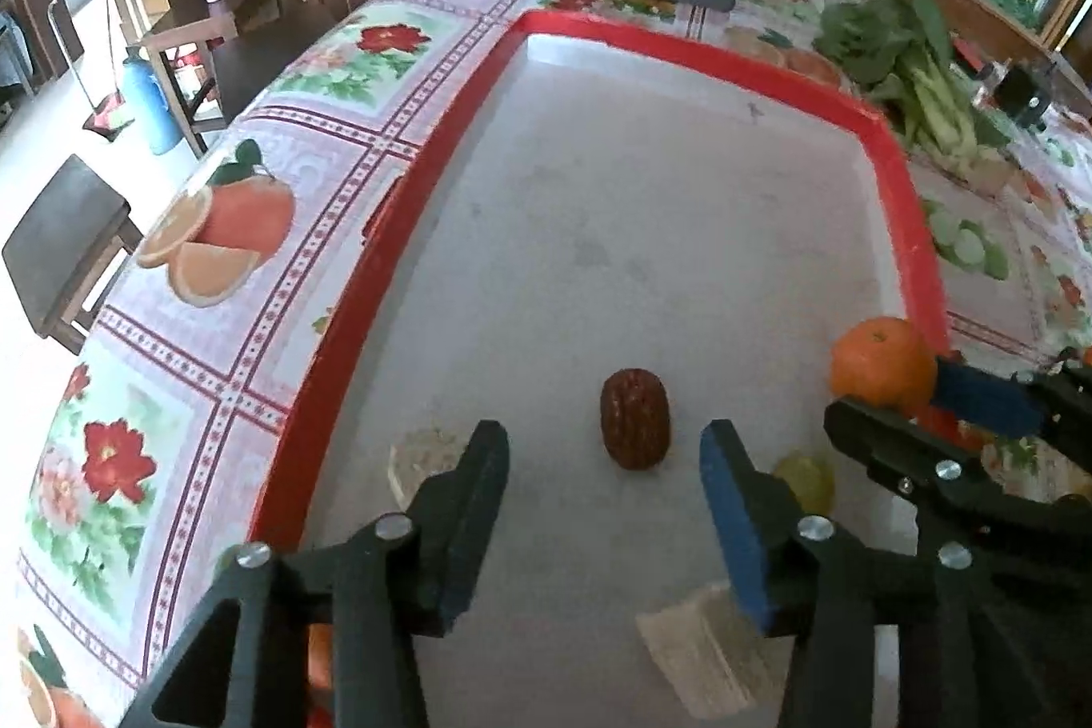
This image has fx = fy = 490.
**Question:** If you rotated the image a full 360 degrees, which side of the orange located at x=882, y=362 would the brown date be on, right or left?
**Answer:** Left

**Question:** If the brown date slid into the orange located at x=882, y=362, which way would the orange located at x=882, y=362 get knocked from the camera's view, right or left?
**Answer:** Right

